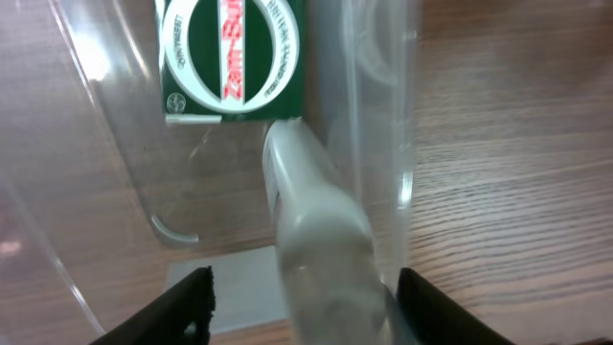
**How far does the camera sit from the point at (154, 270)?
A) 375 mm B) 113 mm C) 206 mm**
C) 206 mm

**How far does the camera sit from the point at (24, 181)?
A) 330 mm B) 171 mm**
B) 171 mm

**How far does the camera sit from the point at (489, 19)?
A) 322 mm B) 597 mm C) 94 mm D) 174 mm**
D) 174 mm

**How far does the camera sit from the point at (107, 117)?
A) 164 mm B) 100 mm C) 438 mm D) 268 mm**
A) 164 mm

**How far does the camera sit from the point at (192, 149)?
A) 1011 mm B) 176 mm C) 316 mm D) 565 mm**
B) 176 mm

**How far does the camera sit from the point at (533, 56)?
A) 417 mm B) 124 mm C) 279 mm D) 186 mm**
D) 186 mm

